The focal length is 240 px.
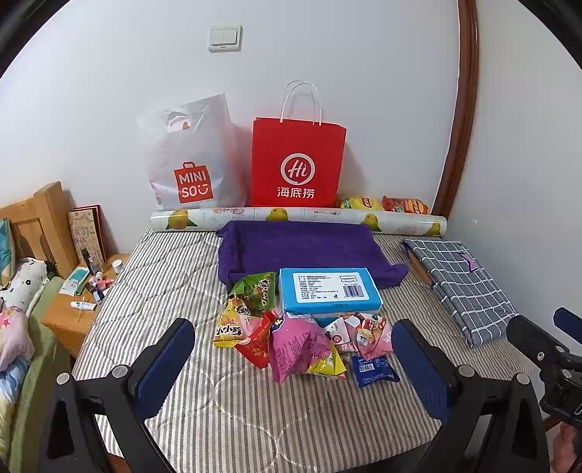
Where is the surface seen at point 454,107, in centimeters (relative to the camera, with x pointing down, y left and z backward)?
(-48.5, -58.7, -61.7)

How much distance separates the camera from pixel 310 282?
0.366 metres

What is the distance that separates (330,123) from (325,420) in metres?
0.672

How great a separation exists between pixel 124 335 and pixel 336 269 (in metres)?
0.380

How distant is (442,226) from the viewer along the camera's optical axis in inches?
25.75

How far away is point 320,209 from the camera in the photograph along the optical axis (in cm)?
60.0

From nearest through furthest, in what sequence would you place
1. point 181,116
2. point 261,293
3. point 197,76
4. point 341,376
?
point 341,376
point 261,293
point 181,116
point 197,76

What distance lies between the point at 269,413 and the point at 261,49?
2.569 feet

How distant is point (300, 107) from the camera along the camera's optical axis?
1.987 feet

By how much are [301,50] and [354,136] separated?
31.0cm

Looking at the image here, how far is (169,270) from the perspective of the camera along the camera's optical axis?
44.5 centimetres

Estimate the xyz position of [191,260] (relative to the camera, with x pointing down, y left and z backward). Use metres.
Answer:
(0.049, 0.217, -0.481)

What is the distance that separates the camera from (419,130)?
66.4cm

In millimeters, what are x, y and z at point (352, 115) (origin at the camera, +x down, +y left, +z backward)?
(-366, -182, -631)

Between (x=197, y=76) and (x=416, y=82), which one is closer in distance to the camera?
(x=197, y=76)

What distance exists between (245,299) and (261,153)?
358 millimetres

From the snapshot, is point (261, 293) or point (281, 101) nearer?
point (261, 293)

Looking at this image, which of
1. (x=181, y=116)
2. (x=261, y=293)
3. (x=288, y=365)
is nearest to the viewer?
(x=288, y=365)

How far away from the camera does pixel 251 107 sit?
1.932ft

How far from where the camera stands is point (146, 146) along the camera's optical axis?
18.80 inches

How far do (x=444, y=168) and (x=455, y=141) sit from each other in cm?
12.3

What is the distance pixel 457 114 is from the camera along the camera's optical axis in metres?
0.619

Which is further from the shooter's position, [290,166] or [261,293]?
[290,166]
